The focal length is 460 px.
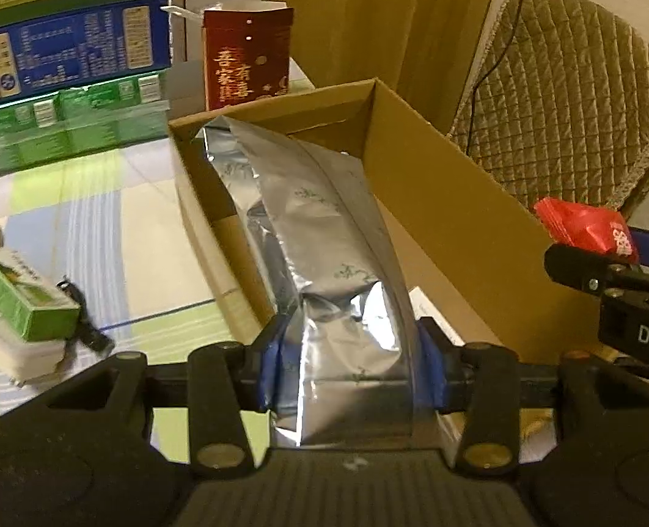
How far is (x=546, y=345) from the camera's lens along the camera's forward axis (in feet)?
1.126

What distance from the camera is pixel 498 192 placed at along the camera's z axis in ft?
1.097

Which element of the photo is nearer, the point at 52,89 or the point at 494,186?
the point at 494,186

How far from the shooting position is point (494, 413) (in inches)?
2.91

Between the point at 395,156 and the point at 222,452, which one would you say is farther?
the point at 395,156

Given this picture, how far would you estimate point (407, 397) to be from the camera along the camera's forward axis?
0.357 ft

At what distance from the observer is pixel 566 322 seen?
1.028 feet

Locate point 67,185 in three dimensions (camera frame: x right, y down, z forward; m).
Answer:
(-0.302, -0.083, 0.469)

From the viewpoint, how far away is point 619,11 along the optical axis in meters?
0.559

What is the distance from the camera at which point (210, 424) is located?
0.073 m

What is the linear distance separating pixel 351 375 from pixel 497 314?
12.48 inches

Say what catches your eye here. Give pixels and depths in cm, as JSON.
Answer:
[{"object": "small green carton", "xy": [22, 294], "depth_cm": 31.0}, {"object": "open cardboard box", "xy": [462, 206], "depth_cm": 38.0}, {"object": "checked tablecloth", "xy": [132, 254], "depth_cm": 42.3}]

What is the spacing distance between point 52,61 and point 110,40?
0.072 meters

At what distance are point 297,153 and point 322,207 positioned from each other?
2.5cm

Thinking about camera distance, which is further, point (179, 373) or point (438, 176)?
point (438, 176)

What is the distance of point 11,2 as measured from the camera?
32.6cm

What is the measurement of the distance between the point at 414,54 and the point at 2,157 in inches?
30.18

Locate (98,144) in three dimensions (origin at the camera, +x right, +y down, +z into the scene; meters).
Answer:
(-0.278, -0.138, 0.496)
